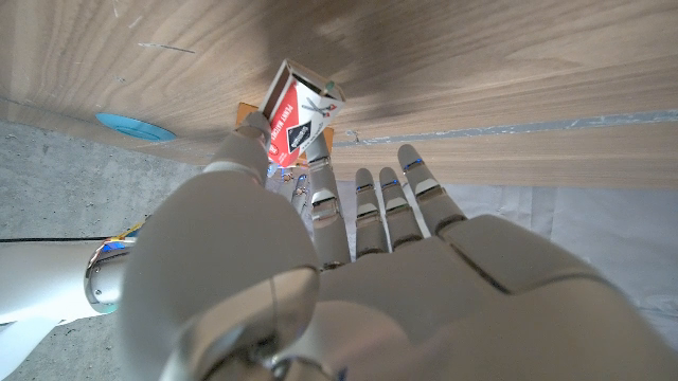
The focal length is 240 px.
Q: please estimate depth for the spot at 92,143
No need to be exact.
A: 57 cm
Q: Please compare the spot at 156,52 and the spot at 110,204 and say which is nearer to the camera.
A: the spot at 156,52
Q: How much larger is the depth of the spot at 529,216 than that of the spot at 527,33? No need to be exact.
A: 28 cm
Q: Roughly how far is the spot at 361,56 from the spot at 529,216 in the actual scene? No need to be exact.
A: 41 cm
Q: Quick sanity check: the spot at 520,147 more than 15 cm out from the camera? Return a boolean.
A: true
